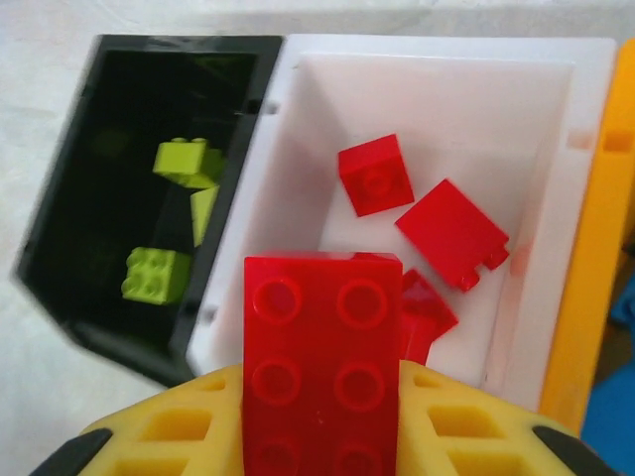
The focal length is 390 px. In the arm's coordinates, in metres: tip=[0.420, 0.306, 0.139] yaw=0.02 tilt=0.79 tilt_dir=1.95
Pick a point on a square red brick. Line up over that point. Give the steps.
Square red brick: pixel (373, 176)
Where the gripper would land: (319, 386)
Error right in the picture: about 0.001 m
Error up in the picture: about 0.088 m
Picture right, in the arm's axes = (cos(yaw), sin(yaw)) = (cos(0.02), sin(0.02)) = (1.000, 0.020)
Picture up, in the arm's axes = (-sin(yaw), cos(yaw)) = (-0.020, 1.000)
Move = error right * picture right + error up * picture up = 0.001 * (1.000, 0.020) + 0.088 * (-0.020, 1.000) = (-0.001, 0.088) m
Goal = tip + move = (0.420, 0.306) + (-0.001, 0.088) = (0.419, 0.394) m
Distance to move = sqrt((-0.001)^2 + 0.088^2) = 0.088 m
Lined up before moving (within 0.02 m)? 0.088 >= 0.02, so no
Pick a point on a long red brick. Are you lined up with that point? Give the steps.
Long red brick: pixel (322, 337)
Where the gripper would land: (319, 386)
Error right in the picture: about 0.010 m
Error up in the picture: about 0.011 m
Picture right, in the arm's axes = (cos(yaw), sin(yaw)) = (cos(0.02), sin(0.02)) = (1.000, 0.020)
Picture up, in the arm's axes = (-sin(yaw), cos(yaw)) = (-0.020, 1.000)
Move = error right * picture right + error up * picture up = 0.010 * (1.000, 0.020) + 0.011 * (-0.020, 1.000) = (0.010, 0.011) m
Goal = tip + move = (0.420, 0.306) + (0.010, 0.011) = (0.430, 0.317) m
Distance to move = sqrt(0.010^2 + 0.011^2) = 0.015 m
Lined up (within 0.02 m)? 0.015 < 0.02, so yes
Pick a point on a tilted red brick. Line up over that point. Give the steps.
Tilted red brick: pixel (453, 233)
Where the gripper would land: (319, 386)
Error right in the picture: about 0.035 m
Error up in the picture: about 0.055 m
Picture right, in the arm's axes = (cos(yaw), sin(yaw)) = (cos(0.02), sin(0.02)) = (1.000, 0.020)
Picture up, in the arm's axes = (-sin(yaw), cos(yaw)) = (-0.020, 1.000)
Move = error right * picture right + error up * picture up = 0.035 * (1.000, 0.020) + 0.055 * (-0.020, 1.000) = (0.034, 0.056) m
Goal = tip + move = (0.420, 0.306) + (0.034, 0.056) = (0.454, 0.362) m
Distance to move = sqrt(0.034^2 + 0.056^2) = 0.066 m
Lined up before moving (within 0.02 m)? 0.066 >= 0.02, so no
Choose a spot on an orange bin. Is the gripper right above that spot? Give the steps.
Orange bin: pixel (594, 258)
Where the gripper would land: (319, 386)
Error right in the picture: about 0.072 m
Error up in the picture: about 0.032 m
Picture right, in the arm's axes = (cos(yaw), sin(yaw)) = (cos(0.02), sin(0.02)) = (1.000, 0.020)
Picture up, in the arm's axes = (-sin(yaw), cos(yaw)) = (-0.020, 1.000)
Move = error right * picture right + error up * picture up = 0.072 * (1.000, 0.020) + 0.032 * (-0.020, 1.000) = (0.071, 0.033) m
Goal = tip + move = (0.420, 0.306) + (0.071, 0.033) = (0.491, 0.339) m
Distance to move = sqrt(0.071^2 + 0.033^2) = 0.078 m
Lined up (within 0.02 m)? 0.078 >= 0.02, so no
